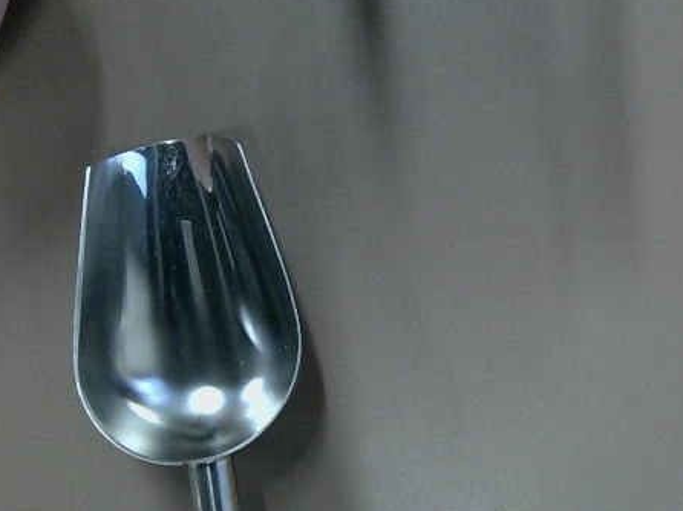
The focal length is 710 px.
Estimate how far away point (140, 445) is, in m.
0.300
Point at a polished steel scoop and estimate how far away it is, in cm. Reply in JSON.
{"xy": [187, 335], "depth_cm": 31.3}
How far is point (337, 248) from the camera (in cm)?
33.8
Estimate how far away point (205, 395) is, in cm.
31.1
